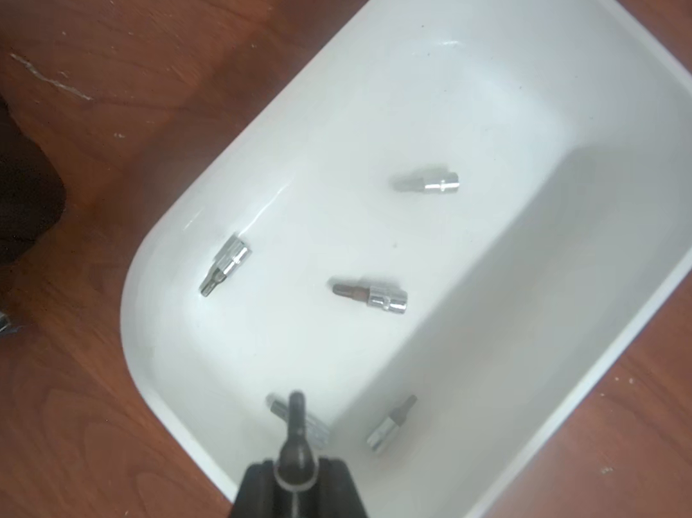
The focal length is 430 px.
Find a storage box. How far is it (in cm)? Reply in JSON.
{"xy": [524, 34], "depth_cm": 24.4}
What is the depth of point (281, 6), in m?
0.251
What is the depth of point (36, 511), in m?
0.232
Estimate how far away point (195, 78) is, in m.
0.248
